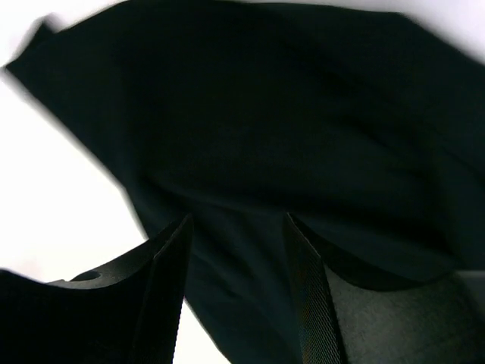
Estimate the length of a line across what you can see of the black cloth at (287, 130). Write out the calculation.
Physical span ≈ 20.7 cm
Edge pixels: (149, 235), (421, 29)
Apparent span = √((421 - 149)² + (235 - 29)²) = 341 px
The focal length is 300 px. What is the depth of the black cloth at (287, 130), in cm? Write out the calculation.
Depth = focal length · physical span / apparent span = 300 · 20.7 / 341 = 18.2 cm
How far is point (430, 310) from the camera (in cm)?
4.0
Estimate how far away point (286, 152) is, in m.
0.181
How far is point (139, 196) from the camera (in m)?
0.189
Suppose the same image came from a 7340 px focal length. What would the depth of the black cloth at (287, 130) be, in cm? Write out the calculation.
Depth = focal length · physical span / apparent span = 7340 · 20.7 / 341 = 445.6 cm
